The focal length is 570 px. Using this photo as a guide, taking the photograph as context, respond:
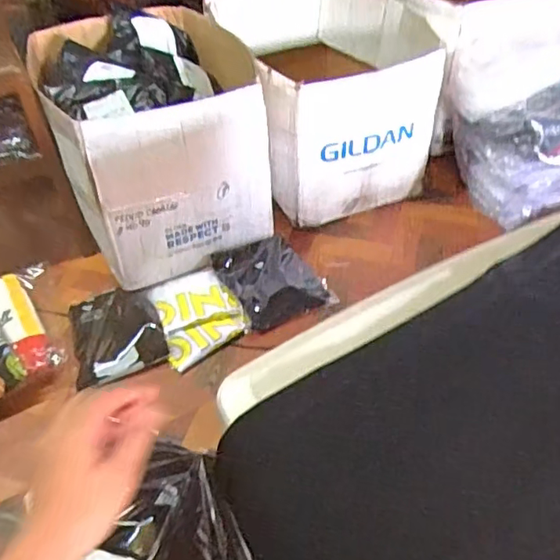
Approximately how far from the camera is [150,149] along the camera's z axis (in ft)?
3.933

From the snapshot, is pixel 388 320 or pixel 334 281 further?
pixel 334 281

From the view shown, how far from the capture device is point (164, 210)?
51.41 inches

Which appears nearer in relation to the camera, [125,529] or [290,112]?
[125,529]

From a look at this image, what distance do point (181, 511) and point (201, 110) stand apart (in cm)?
78.3

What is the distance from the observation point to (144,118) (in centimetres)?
116.1

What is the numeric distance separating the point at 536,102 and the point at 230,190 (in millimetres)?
831

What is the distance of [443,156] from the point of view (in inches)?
67.85

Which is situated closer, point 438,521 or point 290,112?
point 438,521

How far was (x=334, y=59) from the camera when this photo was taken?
73.77 inches

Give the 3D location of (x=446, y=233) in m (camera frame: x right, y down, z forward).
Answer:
(0.464, -0.129, 1.578)

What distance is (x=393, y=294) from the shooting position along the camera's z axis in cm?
54.0

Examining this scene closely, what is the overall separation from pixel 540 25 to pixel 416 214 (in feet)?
2.009

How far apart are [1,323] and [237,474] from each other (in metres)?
1.021

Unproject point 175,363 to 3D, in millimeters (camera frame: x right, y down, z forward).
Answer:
(-237, 189, 1277)

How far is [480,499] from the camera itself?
464mm

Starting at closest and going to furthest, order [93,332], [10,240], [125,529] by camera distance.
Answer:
[125,529]
[93,332]
[10,240]

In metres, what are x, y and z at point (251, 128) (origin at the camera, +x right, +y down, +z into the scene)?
(-0.065, -0.340, 1.272)

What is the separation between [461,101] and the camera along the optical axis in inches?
59.66

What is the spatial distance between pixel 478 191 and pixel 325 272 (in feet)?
1.856

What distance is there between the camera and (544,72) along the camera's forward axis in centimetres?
145.7

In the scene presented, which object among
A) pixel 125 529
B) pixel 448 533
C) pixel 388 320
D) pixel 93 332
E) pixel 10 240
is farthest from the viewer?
pixel 10 240

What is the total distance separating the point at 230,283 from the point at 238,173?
0.267 metres
